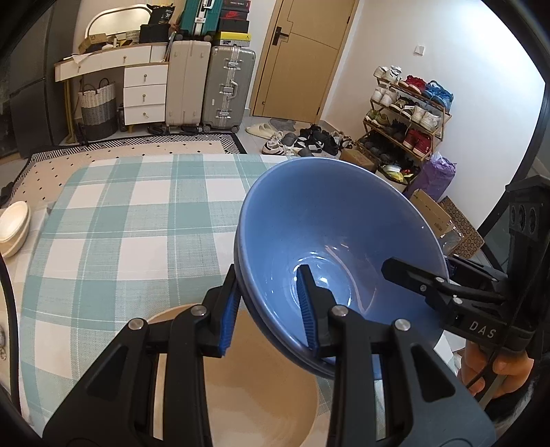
Distance (the surface at 159,129, the beige plate at pixel 241,395) - 220 cm
Distance (the stacked blue bowls at pixel 330,241, the surface at 269,146) - 189 cm
Distance (the surface at 423,356, the surface at 252,57) - 222 cm
